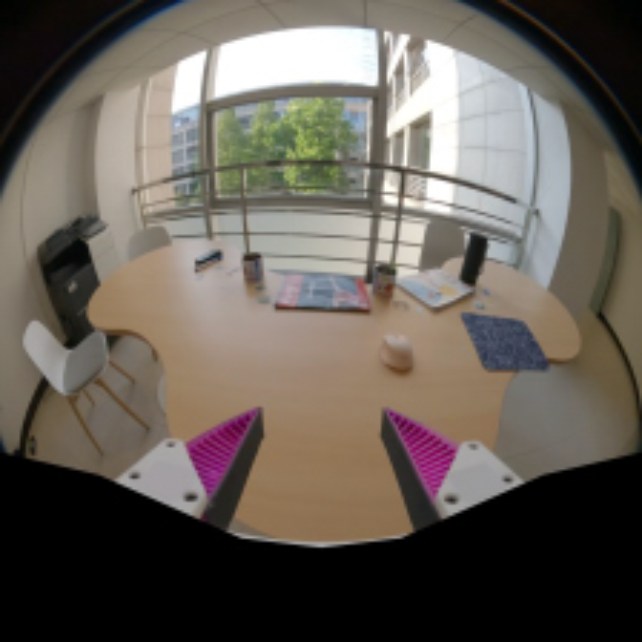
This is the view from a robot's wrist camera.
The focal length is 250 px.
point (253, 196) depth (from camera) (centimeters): 194
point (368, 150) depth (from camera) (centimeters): 161
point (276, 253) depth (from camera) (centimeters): 221
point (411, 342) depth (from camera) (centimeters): 61
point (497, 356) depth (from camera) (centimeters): 56
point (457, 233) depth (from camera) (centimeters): 153
